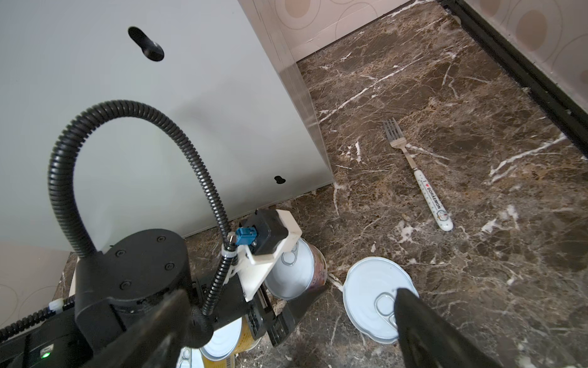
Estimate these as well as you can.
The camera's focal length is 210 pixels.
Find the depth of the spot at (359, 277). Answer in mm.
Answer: 237 mm
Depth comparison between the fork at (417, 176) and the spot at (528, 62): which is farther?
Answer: the spot at (528, 62)
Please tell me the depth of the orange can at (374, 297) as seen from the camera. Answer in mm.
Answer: 224 mm
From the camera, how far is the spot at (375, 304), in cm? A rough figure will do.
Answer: 22 cm
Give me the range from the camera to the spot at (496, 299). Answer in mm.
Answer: 231 mm
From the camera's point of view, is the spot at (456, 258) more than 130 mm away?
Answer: yes
